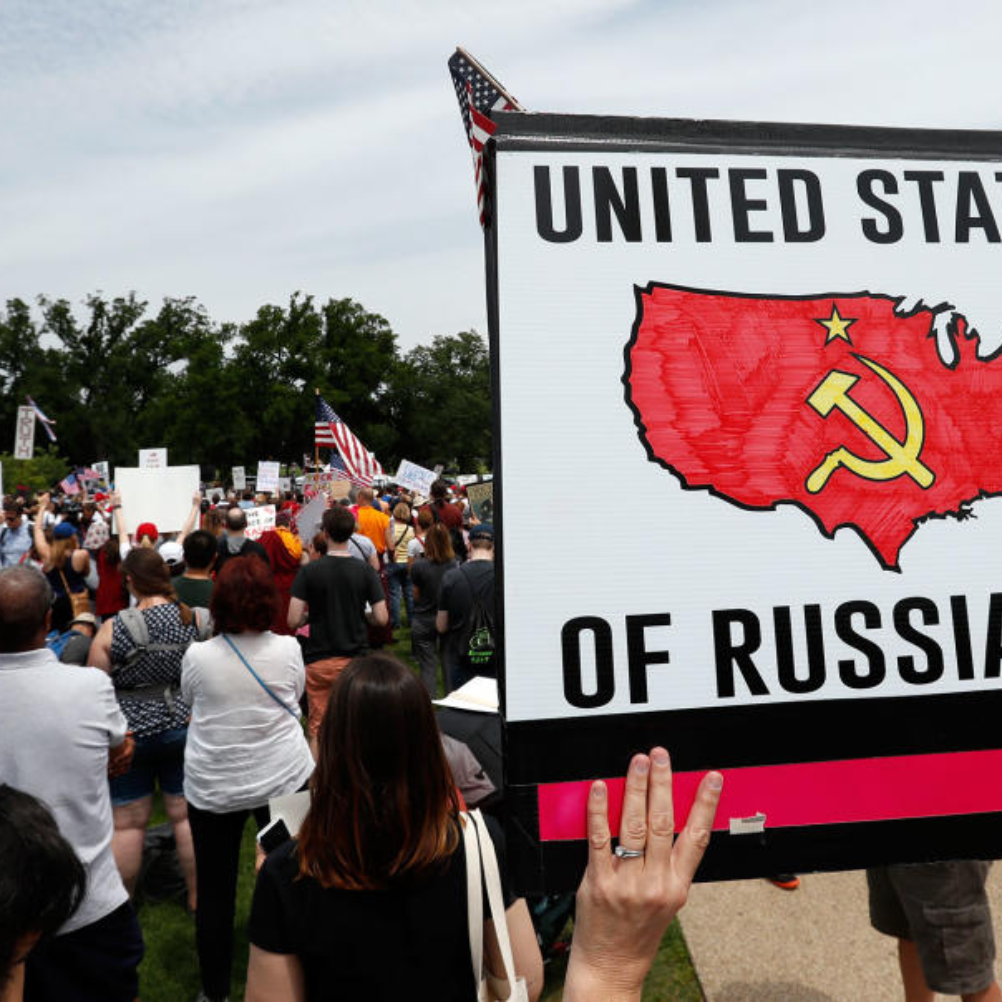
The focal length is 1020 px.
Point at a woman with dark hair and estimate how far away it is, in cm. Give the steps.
Location: (150, 709)
Edge pixels: (143, 546), (189, 908)
Size in the image = √((189 − 143)² + (908 − 546)²) = 365 px
True size ≈ 155.0 cm
Depth = focal length × true size ÷ size in the image = 1020 × 155.0 ÷ 365 = 433.2 cm
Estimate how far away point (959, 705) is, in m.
1.615
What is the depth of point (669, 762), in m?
1.512
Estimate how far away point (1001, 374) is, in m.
1.641
